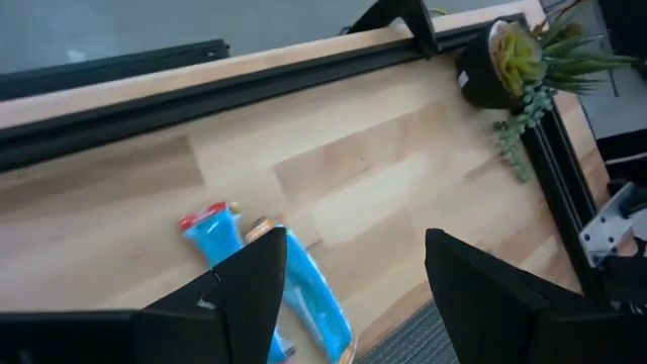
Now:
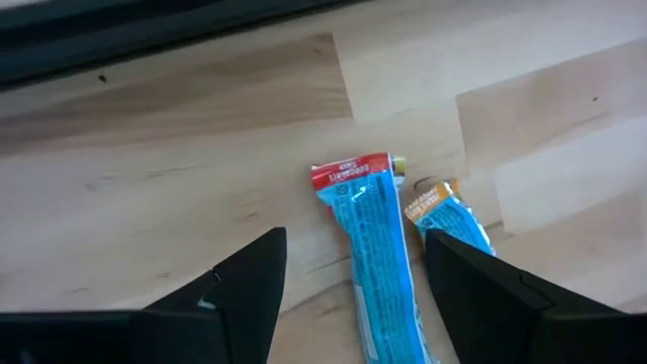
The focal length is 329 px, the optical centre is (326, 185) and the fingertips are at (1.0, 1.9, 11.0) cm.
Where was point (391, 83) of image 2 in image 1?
[229, 161]
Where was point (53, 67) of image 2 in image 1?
out of view
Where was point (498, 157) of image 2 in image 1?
[309, 198]
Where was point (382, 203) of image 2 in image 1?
[227, 232]
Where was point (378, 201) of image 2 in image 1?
[224, 232]
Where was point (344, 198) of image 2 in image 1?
[201, 233]
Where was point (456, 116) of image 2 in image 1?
[276, 177]
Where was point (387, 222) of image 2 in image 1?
[231, 244]
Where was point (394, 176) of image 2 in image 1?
[233, 214]
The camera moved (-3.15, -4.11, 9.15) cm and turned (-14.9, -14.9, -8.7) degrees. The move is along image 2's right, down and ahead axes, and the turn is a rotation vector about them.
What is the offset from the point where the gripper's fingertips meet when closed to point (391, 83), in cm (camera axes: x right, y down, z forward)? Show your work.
In image 1: (229, 161)
Lens distortion: small
With the camera's turn undone = (229, 161) rotated by (14.9, 14.9, 8.7) degrees = (326, 65)
Parallax in x = 326 - 391 = -65 px
Pixels from centre = 326 - 326 = 0 px
Depth = (focal length * move right - pixels from centre * move ahead) / parallax = (329 * (-3.15) - 0 * 9.15) / (-65) = (-1036.35 - 0) / (-65) = -1036.35 / (-65) = 15.9 cm
Right of the camera = (x - centre x) * depth / focal length = (391 - 326) * 15.9 / 329 = 3.1 cm
Down from the camera = (y - centre y) * depth / focal length = (83 - 185) * 15.9 / 329 = -4.9 cm
From the fingertips = (right, down, depth) - fingertips = (3.1, -4.9, 15.9) - (1.0, 1.9, 11.0) = (2.1, -6.8, 4.9) cm
Between the fingers? no
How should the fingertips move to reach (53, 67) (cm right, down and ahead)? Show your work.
In image 1: out of view, so can't triangulate
Depth by eye ~ 12.2 cm
Right of the camera ~ -10.3 cm
Down from the camera ~ -4.4 cm
From the fingertips = (right, down, depth) - fingertips = (-10.3, -4.4, 12.2) - (1.0, 1.9, 11.0) = (-11.3, -6.3, 1.2) cm
Between the fingers? no
